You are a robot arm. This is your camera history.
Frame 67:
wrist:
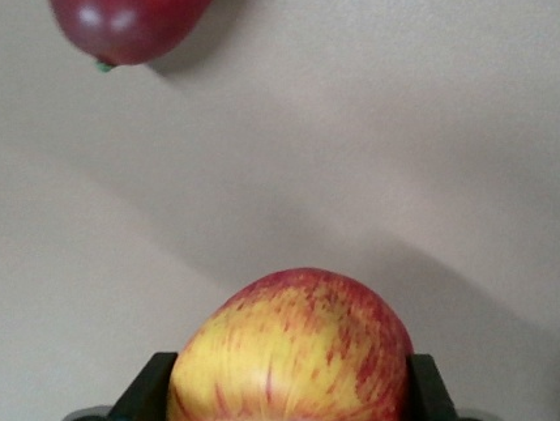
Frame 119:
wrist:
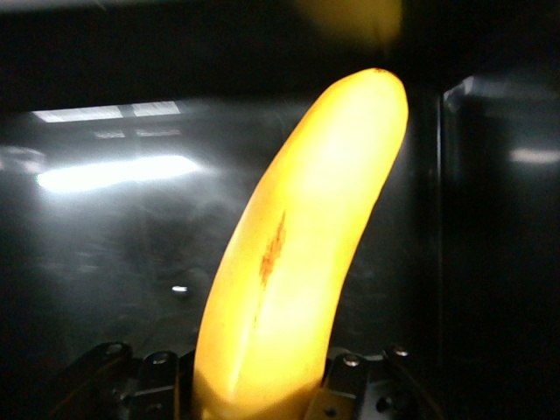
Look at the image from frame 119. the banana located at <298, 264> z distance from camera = 0.103 meters
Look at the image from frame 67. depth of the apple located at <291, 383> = 0.126 meters
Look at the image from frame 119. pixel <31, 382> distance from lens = 0.211 meters
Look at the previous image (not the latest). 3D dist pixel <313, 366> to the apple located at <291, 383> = 0.007 meters
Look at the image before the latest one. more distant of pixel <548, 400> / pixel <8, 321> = Pixel <8, 321>
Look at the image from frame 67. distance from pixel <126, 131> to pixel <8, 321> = 0.154 meters
